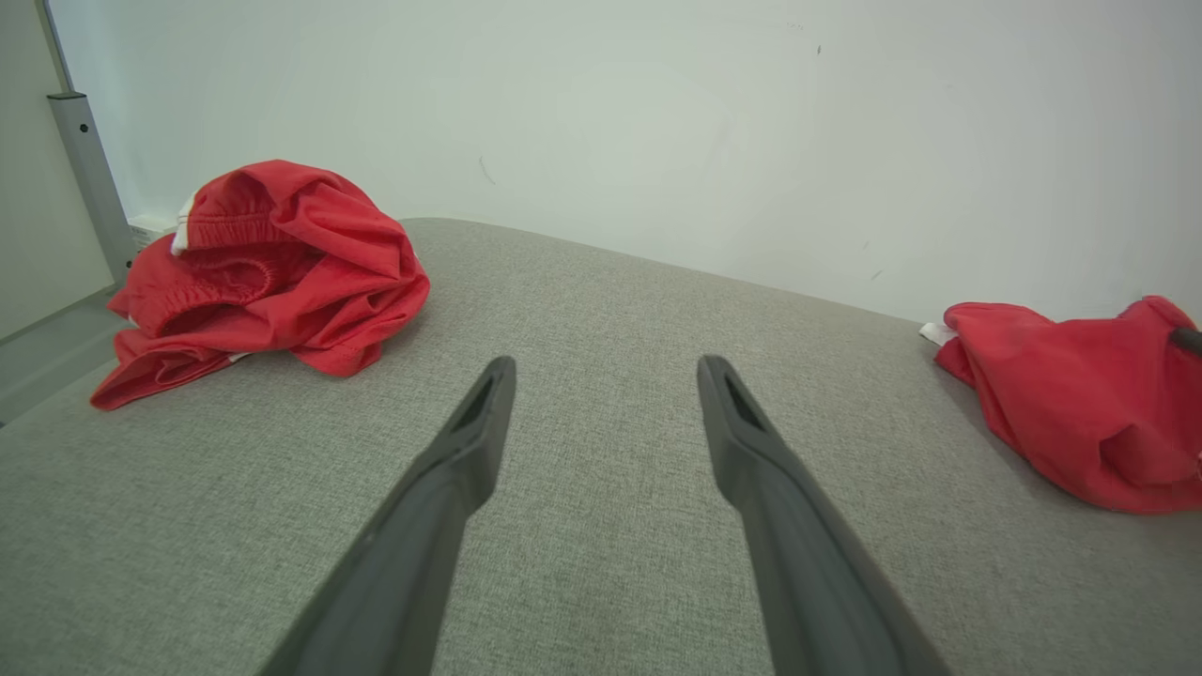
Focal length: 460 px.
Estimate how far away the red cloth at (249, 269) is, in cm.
22.9
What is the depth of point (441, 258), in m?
0.40
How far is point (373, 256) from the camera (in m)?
0.25
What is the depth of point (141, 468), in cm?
19.9
